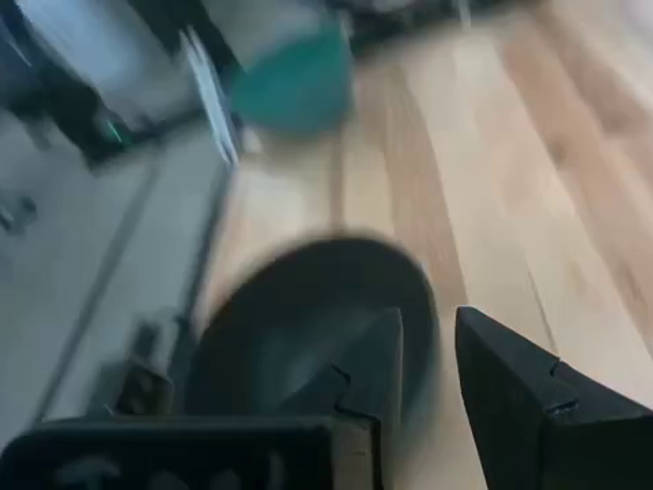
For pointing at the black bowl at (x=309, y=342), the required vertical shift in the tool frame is down.
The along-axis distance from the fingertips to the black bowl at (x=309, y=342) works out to 0.153 metres.
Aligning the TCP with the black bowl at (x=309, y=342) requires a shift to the left.
